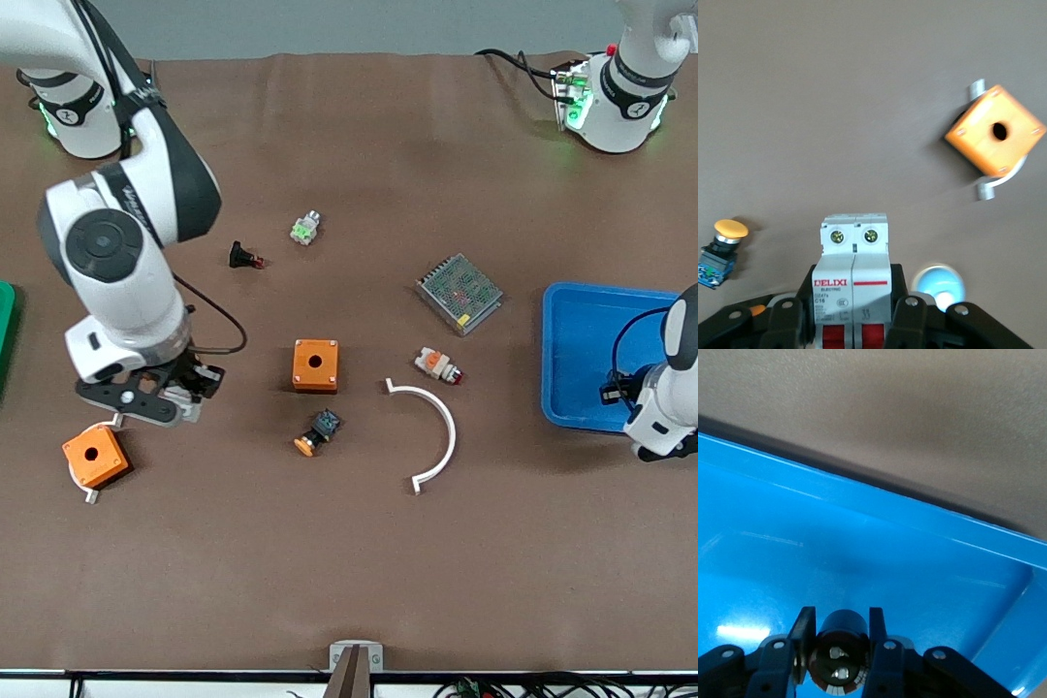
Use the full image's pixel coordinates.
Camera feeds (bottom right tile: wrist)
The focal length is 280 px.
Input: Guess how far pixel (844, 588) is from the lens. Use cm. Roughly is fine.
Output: 19 centimetres
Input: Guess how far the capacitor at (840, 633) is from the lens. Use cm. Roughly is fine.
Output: 14 centimetres
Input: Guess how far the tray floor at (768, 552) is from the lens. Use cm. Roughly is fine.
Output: 18 centimetres
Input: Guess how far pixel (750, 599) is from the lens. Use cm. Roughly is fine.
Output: 20 centimetres
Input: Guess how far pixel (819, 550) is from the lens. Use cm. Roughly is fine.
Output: 18 centimetres
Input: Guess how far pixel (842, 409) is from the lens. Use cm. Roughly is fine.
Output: 14 centimetres
